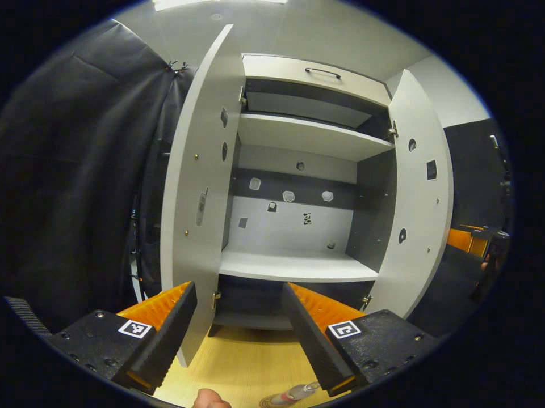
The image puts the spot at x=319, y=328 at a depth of 73 mm.
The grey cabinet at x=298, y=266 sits 475 mm from the camera.
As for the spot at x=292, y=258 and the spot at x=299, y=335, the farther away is the spot at x=292, y=258.
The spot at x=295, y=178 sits 681 mm from the camera.
